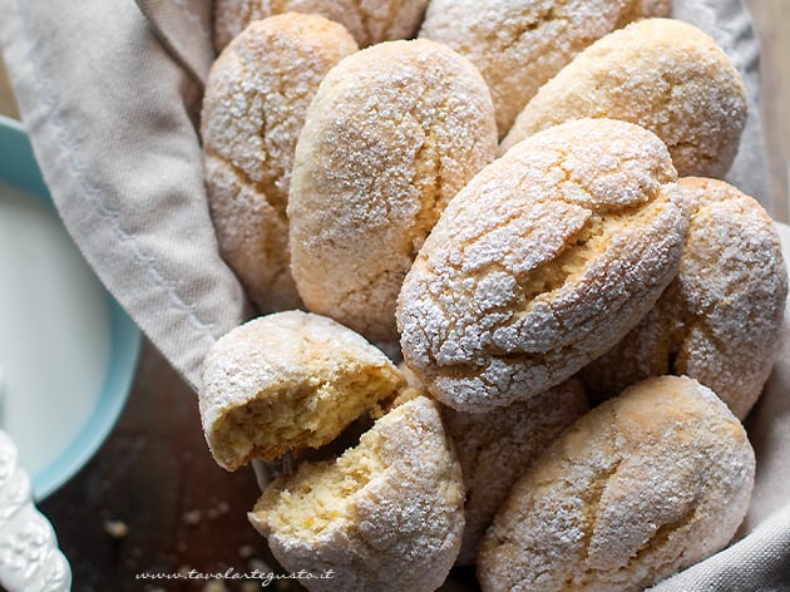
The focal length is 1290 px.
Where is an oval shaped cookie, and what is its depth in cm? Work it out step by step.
Position in the image: (380, 173)
Opposite edges: (325, 314), (433, 43)
Size in pixels = √((433 - 325)² + (314 - 43)²) = 292 px
Physical size ≈ 7.3 cm
Depth = focal length · physical size / size in pixels = 1290 · 7.3 / 292 = 32.2 cm
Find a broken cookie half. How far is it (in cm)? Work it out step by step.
Position in the image: (287, 386)
Opposite edges: (202, 414), (385, 356)
Size in pixels = √((385 - 202)² + (414 - 356)²) = 192 px
Physical size ≈ 4.7 cm
Depth = focal length · physical size / size in pixels = 1290 · 4.7 / 192 = 31.6 cm
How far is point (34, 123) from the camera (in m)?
0.361
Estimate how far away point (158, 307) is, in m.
0.349
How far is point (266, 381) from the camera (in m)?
0.309
